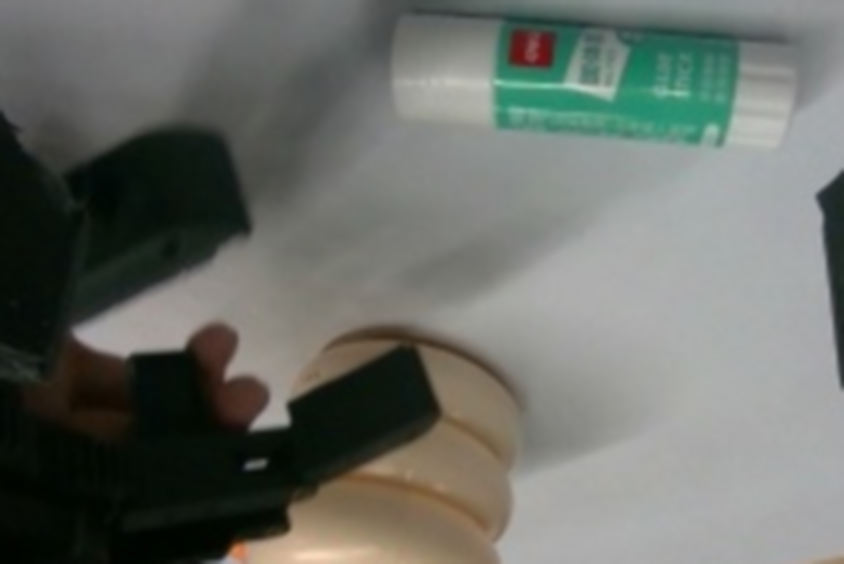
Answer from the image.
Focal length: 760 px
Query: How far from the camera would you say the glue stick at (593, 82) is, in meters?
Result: Approx. 0.178 m
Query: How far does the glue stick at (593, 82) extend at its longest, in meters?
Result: Approx. 0.097 m
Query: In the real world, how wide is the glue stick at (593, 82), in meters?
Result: Approx. 0.025 m
